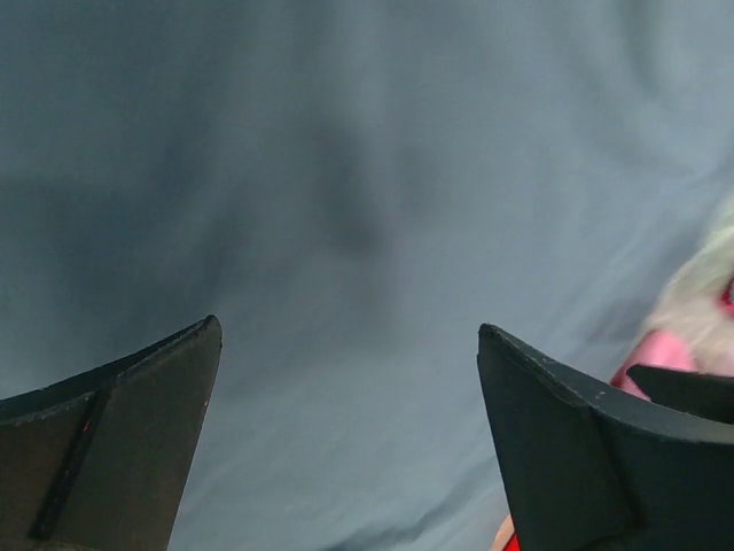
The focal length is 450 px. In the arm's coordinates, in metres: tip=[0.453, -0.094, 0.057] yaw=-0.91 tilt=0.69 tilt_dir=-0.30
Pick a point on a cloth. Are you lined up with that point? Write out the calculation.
Cloth: at (345, 172)
Going straight down, the gripper lands at: (294, 282)
Offset right in the image: about 0.022 m
Offset up in the image: about 0.041 m
Image right, in the arm's axes = (cos(yaw), sin(yaw)) = (cos(-0.91), sin(-0.91)) = (0.614, -0.790)
Image up, in the arm's axes = (-sin(yaw), cos(yaw)) = (0.790, 0.614)
Move = offset right * image right + offset up * image up = 0.022 * (0.614, -0.790) + 0.041 * (0.790, 0.614) = (0.046, 0.008) m
Target = tip + move = (0.453, -0.094) + (0.046, 0.008) = (0.499, -0.086) m
Distance to move = sqrt(0.046^2 + 0.008^2) = 0.047 m
Lined up (within 0.02 m)? 0.047 >= 0.02, so no
